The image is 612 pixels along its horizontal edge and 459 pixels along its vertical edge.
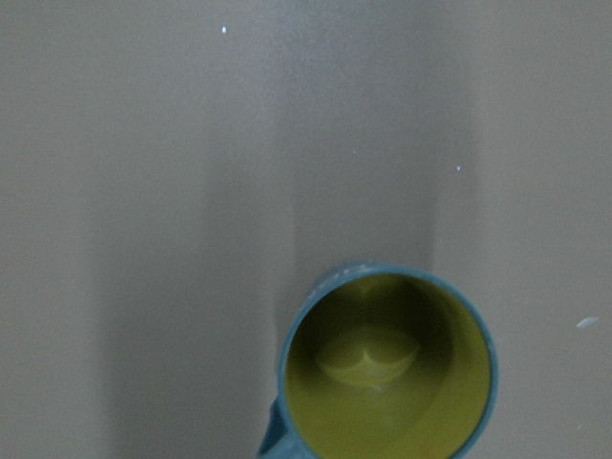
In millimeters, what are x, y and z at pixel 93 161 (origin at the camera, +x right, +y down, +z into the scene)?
(-129, -40, 267)

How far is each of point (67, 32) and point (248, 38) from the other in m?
0.11

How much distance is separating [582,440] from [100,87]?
355 mm

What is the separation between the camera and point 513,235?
260 mm

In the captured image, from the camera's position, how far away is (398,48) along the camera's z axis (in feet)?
0.86

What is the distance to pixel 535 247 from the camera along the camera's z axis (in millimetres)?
260

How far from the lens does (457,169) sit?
0.26 metres

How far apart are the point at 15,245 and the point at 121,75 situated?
0.12 m

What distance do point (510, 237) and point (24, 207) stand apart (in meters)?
0.29

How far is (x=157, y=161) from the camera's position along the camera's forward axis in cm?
26.6

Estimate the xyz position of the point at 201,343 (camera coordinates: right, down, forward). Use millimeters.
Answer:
(-63, 69, 265)

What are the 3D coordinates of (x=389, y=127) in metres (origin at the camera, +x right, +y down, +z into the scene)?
(0.049, -0.060, 0.262)

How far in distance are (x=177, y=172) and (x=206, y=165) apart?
0.058 ft

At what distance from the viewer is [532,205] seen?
0.26 m

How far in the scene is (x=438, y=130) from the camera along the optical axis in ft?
0.86

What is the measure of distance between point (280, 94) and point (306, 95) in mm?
15

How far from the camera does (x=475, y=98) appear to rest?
26.1 cm

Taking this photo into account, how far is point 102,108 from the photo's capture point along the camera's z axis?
0.27 m
